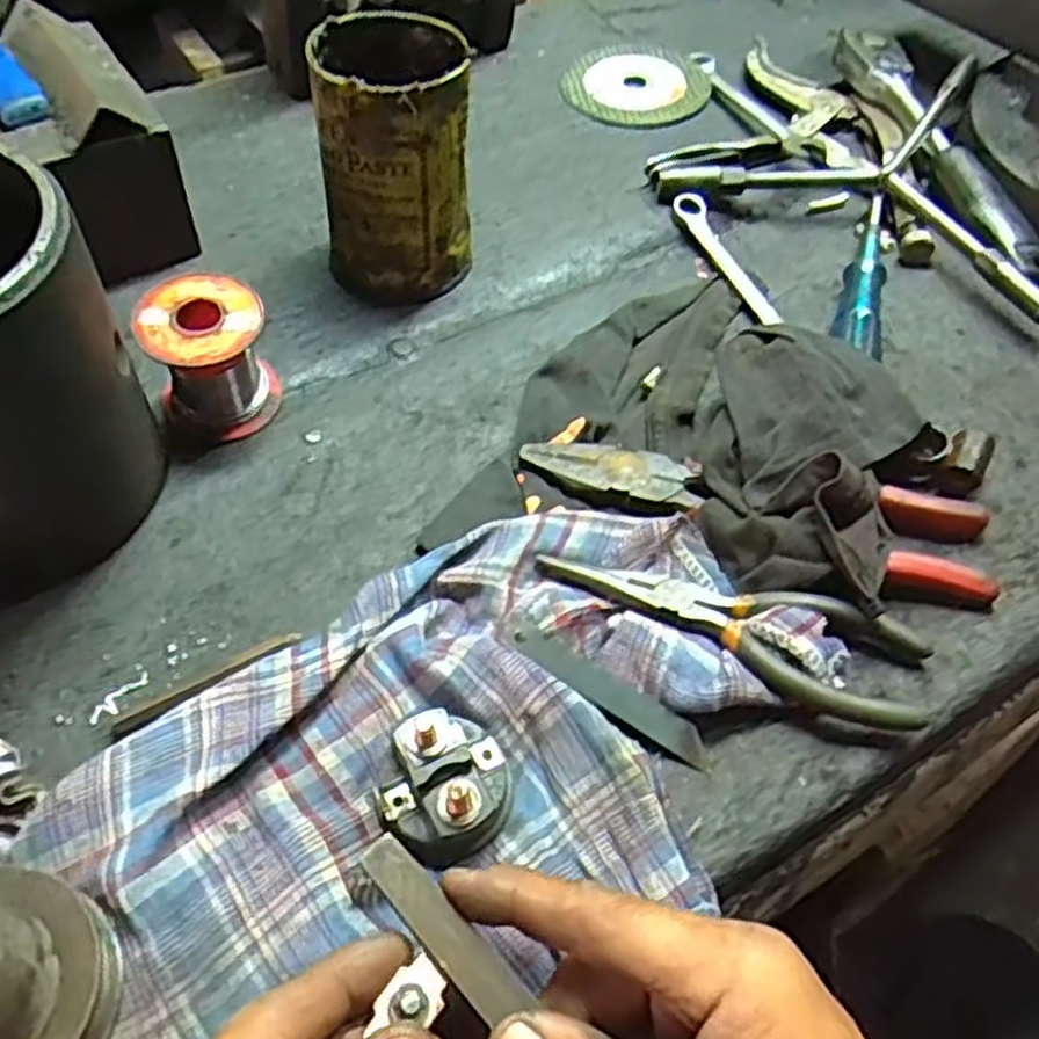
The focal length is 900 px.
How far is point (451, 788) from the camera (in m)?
0.293
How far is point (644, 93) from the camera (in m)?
0.612
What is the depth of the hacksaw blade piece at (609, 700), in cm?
33.9
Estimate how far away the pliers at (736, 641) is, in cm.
35.2
